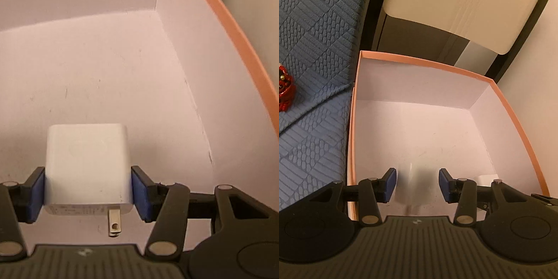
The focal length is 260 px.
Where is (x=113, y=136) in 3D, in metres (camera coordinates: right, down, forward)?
(-0.013, -0.001, 0.133)

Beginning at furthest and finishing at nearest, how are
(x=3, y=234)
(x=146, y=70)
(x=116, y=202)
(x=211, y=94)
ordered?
(x=146, y=70) → (x=211, y=94) → (x=116, y=202) → (x=3, y=234)

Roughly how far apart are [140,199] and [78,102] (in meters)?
0.147

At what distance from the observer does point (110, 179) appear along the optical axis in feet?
0.406

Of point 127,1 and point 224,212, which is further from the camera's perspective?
point 127,1

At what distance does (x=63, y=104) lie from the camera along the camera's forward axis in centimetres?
23.3

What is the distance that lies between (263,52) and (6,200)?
14.60 inches

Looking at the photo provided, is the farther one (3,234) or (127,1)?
(127,1)

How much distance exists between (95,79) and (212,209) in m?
0.187

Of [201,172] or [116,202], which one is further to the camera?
[201,172]

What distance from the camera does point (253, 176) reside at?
17.0cm

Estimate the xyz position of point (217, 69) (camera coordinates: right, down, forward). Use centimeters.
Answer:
(6.2, -5.2, 19.3)

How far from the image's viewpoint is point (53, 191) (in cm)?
11.8

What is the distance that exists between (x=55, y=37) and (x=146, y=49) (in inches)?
3.95

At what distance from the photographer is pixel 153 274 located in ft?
0.175

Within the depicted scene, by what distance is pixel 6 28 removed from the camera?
26.0 centimetres

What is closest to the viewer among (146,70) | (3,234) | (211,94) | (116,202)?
(3,234)

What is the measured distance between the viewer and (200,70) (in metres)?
0.221

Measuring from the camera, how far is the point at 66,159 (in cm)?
12.5

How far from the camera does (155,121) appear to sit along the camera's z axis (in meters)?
0.233

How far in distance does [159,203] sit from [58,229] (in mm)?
108

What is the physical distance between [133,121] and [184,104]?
5.1cm

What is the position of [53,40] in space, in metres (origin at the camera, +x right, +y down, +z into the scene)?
(-0.092, -0.108, 0.260)
